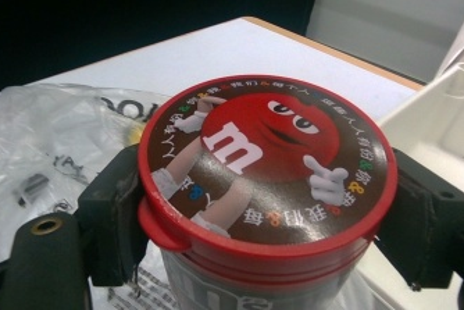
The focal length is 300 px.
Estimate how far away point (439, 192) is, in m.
0.063
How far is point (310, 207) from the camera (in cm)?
5.3
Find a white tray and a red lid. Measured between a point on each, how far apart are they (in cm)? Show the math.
White tray: pixel (456, 127), depth ≈ 28.5 cm
Red lid: pixel (268, 166), depth ≈ 5.9 cm
Offset in the image plane ≈ 20.9 cm
Depth offset = 28.5 - 5.9 = 22.6 cm
Total distance = sqrt(offset in the image plane^2 + depth offset^2) = sqrt(20.9^2 + 22.6^2) = 30.8 cm
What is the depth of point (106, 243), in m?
0.062
